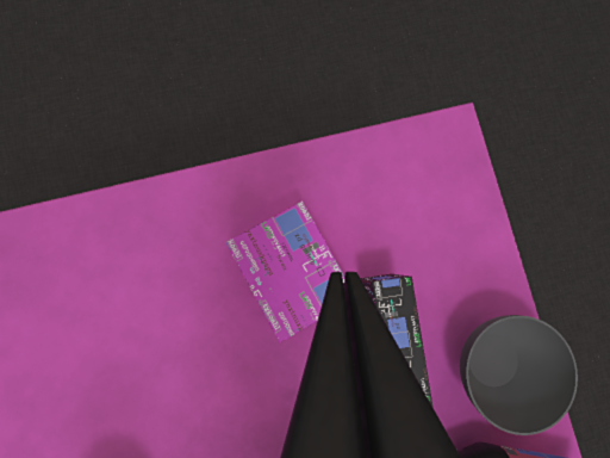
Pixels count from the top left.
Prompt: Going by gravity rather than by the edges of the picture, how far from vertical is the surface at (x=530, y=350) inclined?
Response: ~44 deg

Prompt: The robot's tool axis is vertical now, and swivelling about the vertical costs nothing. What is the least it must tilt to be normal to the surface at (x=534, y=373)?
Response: ~47 deg

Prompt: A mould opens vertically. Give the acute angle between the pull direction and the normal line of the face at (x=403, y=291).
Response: ~0 deg

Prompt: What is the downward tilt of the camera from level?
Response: ~84 deg

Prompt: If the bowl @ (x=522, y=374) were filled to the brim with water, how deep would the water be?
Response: ~4.6 cm

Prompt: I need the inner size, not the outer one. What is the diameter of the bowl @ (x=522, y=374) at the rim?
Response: ~10.8 cm

